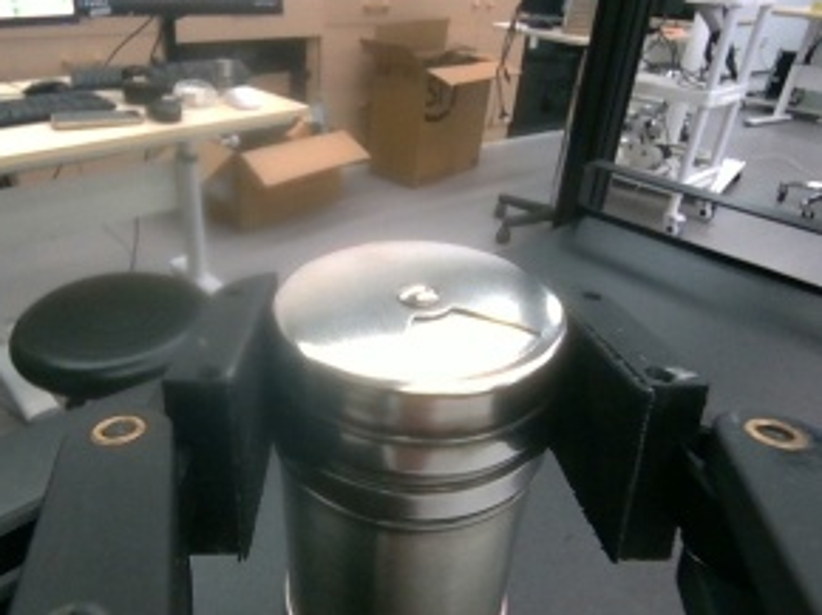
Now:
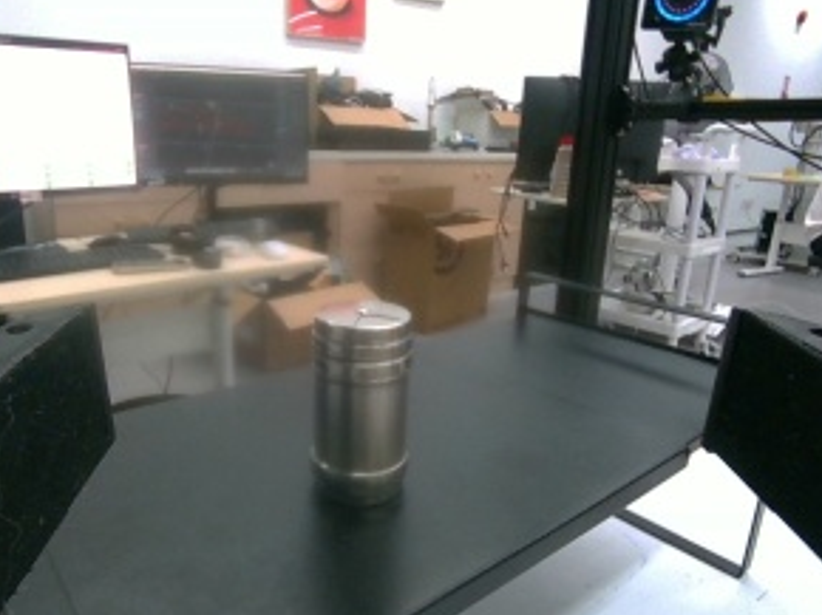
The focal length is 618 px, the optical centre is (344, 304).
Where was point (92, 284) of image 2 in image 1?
[27, 144]
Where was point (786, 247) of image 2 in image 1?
[798, 93]
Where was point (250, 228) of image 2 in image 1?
[216, 71]
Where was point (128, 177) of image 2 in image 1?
[63, 4]
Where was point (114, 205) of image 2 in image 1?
[56, 39]
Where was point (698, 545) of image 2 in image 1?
hidden
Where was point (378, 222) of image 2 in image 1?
[363, 61]
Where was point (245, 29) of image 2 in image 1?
out of view
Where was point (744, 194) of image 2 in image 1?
[764, 30]
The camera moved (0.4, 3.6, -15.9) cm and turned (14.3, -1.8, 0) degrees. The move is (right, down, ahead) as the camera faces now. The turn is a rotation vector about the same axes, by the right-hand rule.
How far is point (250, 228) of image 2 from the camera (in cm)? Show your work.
Same point in image 1: (216, 71)
Lens distortion: small
With the camera's turn undone = (216, 71) rotated by (-14.3, 1.8, 0) degrees = (243, 236)
Disparity in y = 236 - 228 = 8 px, too small to triangulate
Depth by eye ≈ 172.7 cm
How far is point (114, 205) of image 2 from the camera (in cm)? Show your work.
Same point in image 1: (56, 39)
Lens distortion: small
With the camera's turn undone = (56, 39) rotated by (-14.3, 1.8, 0) degrees = (98, 209)
Disparity in x = 98 - 114 = -16 px
Pixels from centre = 98 - 344 = -246 px
Depth = (focal length × move right - pixels from centre × move ahead) / disparity = (618 × 0.4 - (-246) × (-15.9)) / (-16) = (247.2 - 3911.4) / (-16) = -3664.2 / (-16) = 229.0 cm
